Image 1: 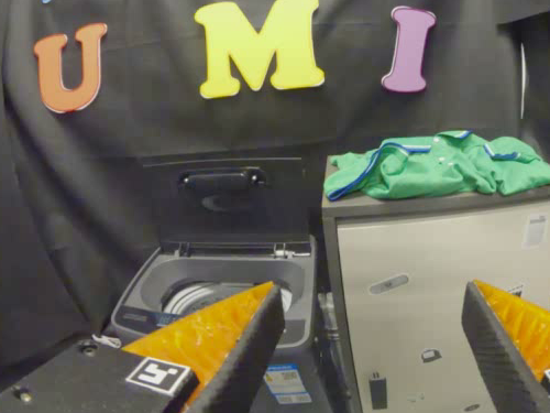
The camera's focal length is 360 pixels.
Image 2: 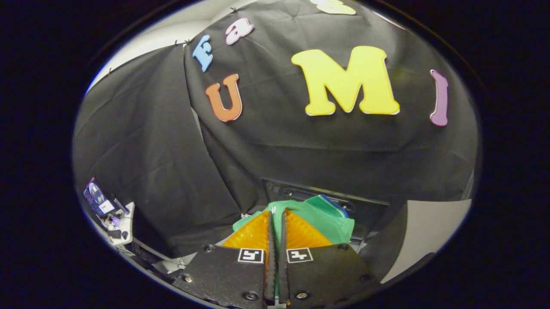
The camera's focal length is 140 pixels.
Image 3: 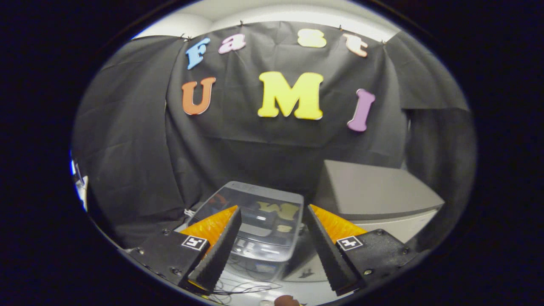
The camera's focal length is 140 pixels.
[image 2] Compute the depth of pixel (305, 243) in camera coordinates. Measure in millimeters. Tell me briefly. It's roughly 76 mm from the lens.
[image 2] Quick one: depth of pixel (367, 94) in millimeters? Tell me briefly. 365 mm from the camera.
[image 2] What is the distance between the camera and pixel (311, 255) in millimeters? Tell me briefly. Estimated at 55 mm.
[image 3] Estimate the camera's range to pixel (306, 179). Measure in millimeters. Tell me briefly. It's 612 mm away.
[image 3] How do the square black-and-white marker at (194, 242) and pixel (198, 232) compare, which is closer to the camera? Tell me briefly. The square black-and-white marker at (194, 242), it seems.
